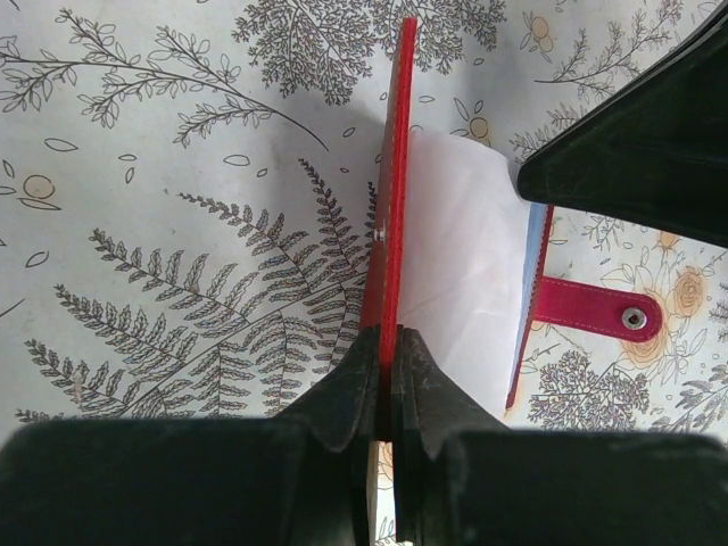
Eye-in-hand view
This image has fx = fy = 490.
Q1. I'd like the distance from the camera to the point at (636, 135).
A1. The point at (636, 135) has a depth from the camera of 5.9 inches.

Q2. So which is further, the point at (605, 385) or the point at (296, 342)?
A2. Seen from the camera, of the point at (605, 385) and the point at (296, 342) the further one is the point at (605, 385).

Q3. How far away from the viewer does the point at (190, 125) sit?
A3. In camera coordinates, the point at (190, 125) has a depth of 6.6 inches.

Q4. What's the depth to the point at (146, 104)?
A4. Looking through the camera, the point at (146, 104) is about 6.4 inches away.

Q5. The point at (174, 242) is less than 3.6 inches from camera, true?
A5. No

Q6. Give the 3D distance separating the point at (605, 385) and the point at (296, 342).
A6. The straight-line distance between the point at (605, 385) and the point at (296, 342) is 6.6 inches.

